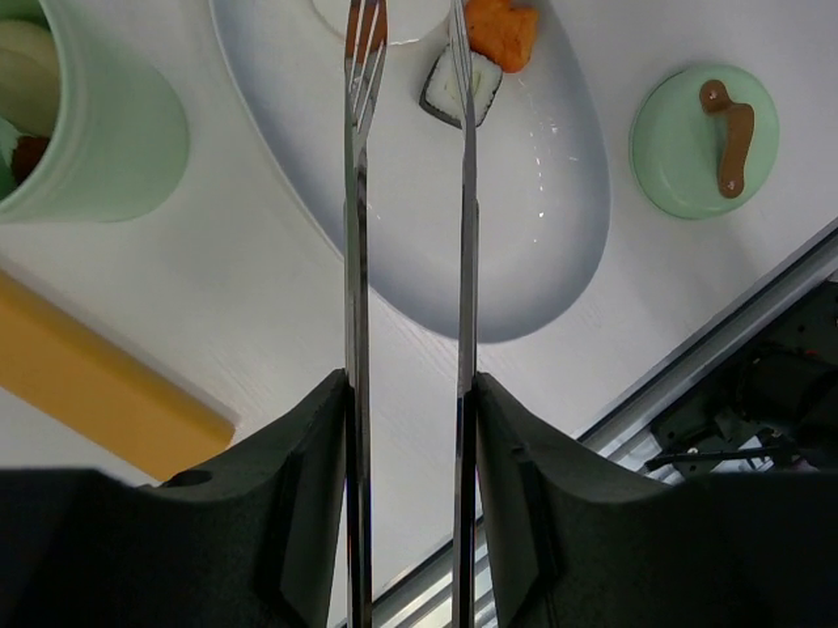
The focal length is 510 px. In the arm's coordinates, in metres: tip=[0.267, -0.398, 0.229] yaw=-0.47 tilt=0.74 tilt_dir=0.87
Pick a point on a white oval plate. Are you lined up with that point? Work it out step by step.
White oval plate: at (542, 166)
Going straight down, the gripper lands at: (354, 300)
Error right in the picture: about 0.128 m
Error up in the picture: about 0.094 m
Picture right, in the arm's axes = (cos(yaw), sin(yaw)) = (cos(-0.47), sin(-0.47)) = (0.892, -0.453)
Picture up, in the arm's axes = (-sin(yaw), cos(yaw)) = (0.453, 0.892)
Move = error right * picture right + error up * picture up = 0.128 * (0.892, -0.453) + 0.094 * (0.453, 0.892) = (0.157, 0.026) m
Goal = tip + move = (0.267, -0.398) + (0.157, 0.026) = (0.424, -0.372) m
Distance to move = sqrt(0.157^2 + 0.026^2) = 0.159 m
Lined up (within 0.02 m)? 0.159 >= 0.02, so no
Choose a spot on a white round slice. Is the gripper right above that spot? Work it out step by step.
White round slice: at (420, 20)
Going straight down, the gripper lands at: (354, 300)
Error right in the picture: about 0.039 m
Error up in the picture: about 0.176 m
Picture right, in the arm's axes = (cos(yaw), sin(yaw)) = (cos(-0.47), sin(-0.47)) = (0.892, -0.453)
Picture up, in the arm's axes = (-sin(yaw), cos(yaw)) = (0.453, 0.892)
Move = error right * picture right + error up * picture up = 0.039 * (0.892, -0.453) + 0.176 * (0.453, 0.892) = (0.115, 0.139) m
Goal = tip + move = (0.267, -0.398) + (0.115, 0.139) = (0.382, -0.259) m
Distance to move = sqrt(0.115^2 + 0.139^2) = 0.180 m
Lined up (within 0.02 m)? 0.180 >= 0.02, so no
